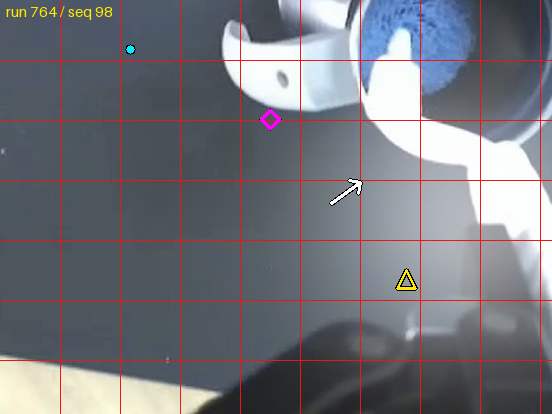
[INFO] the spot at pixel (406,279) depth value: 60.6 centimetres.
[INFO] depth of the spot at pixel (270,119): 56.6 centimetres.
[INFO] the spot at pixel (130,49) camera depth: 54.8 centimetres.
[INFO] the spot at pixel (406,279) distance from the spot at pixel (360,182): 7.5 centimetres.
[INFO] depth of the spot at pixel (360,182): 58.3 centimetres.
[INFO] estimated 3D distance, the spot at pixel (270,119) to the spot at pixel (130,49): 9.1 centimetres.
